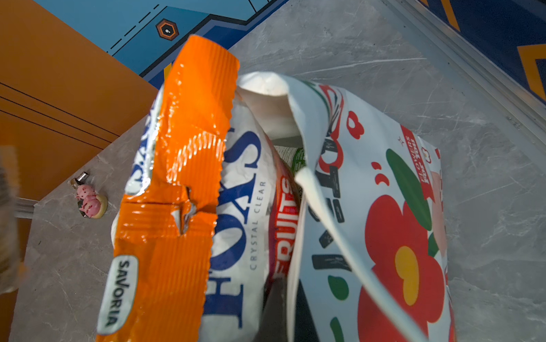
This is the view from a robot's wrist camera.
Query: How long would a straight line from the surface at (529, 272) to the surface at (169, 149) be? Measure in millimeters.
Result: 354 millimetres.
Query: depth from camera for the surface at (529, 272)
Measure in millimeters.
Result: 231 millimetres.
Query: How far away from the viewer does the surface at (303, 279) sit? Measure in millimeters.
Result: 92 millimetres.
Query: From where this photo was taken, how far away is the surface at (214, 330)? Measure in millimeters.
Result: 76 millimetres.
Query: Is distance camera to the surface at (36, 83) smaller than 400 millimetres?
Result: Nope.
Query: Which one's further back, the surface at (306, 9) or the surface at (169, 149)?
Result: The surface at (306, 9).
